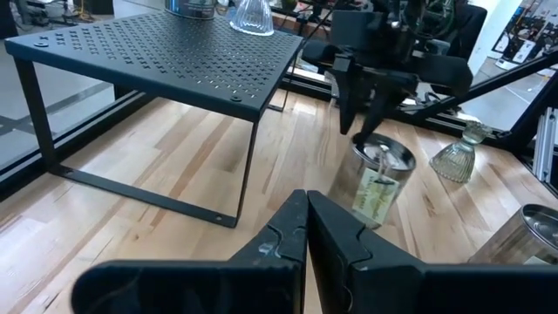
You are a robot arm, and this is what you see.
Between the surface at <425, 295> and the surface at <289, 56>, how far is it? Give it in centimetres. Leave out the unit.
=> 36.1
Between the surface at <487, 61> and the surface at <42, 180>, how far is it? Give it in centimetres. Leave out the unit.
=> 457.9
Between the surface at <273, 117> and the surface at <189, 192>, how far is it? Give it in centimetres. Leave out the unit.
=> 24.9
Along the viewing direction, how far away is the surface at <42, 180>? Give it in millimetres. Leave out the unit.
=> 291
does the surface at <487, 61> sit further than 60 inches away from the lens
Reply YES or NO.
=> YES
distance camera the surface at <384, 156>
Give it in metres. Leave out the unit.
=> 0.303
